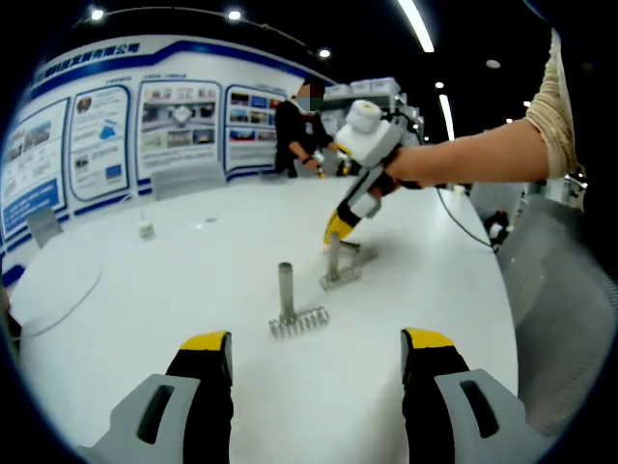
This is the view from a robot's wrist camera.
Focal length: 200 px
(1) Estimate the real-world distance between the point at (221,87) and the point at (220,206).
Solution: 201.5 centimeters
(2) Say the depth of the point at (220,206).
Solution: 60.4 centimeters
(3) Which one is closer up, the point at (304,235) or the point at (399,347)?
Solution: the point at (399,347)
